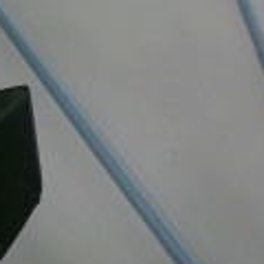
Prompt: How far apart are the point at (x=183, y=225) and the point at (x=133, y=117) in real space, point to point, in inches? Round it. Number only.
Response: 2

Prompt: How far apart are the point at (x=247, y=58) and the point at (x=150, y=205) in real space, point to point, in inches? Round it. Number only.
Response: 3

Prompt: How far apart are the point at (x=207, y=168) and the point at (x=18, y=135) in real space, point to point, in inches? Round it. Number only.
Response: 5

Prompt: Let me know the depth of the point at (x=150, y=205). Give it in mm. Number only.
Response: 205

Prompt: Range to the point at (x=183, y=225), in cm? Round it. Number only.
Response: 20

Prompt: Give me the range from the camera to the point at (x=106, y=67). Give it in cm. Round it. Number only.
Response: 23

